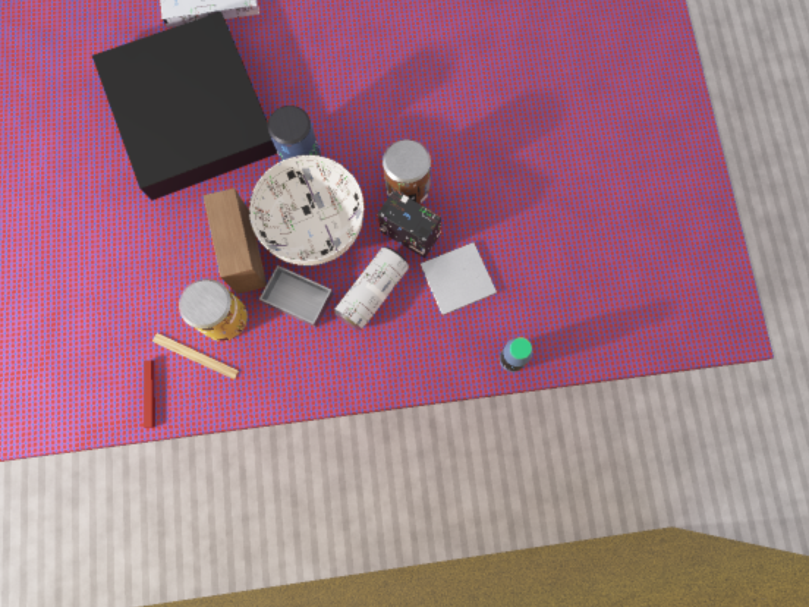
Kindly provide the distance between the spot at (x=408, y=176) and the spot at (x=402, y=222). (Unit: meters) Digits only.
0.070
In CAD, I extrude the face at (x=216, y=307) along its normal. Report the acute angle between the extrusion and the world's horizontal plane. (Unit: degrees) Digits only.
89
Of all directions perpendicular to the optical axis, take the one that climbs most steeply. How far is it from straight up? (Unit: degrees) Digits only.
77
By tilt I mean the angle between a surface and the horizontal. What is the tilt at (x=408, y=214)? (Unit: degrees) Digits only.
0
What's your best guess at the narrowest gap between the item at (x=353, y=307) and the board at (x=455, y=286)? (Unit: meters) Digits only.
0.023
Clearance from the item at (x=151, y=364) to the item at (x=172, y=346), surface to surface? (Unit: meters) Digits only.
0.026
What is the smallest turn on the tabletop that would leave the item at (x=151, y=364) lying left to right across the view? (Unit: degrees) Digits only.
84
